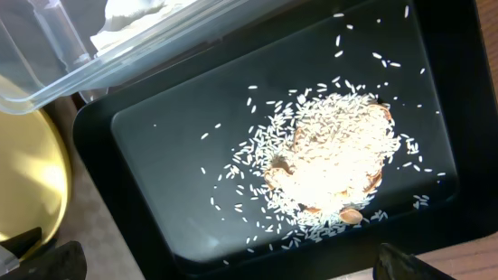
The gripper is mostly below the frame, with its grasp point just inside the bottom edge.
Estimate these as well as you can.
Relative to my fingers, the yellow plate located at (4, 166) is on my left.
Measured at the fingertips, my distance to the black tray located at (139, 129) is 7.1 inches.
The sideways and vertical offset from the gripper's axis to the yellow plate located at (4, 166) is 8.2 inches to the left and 1.8 inches down.
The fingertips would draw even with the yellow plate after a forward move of 6.8 inches.
